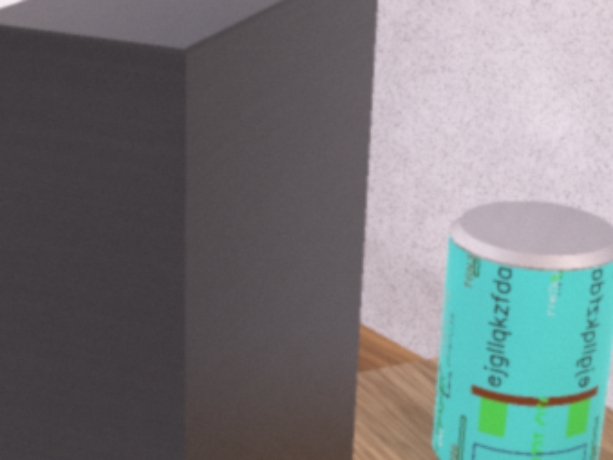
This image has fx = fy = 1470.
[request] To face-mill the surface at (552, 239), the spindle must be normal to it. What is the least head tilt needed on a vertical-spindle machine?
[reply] ~0 deg
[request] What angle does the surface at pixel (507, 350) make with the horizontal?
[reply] ~90 deg
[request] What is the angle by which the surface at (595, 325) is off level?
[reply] ~90 deg
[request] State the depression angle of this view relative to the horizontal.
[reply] ~20 deg
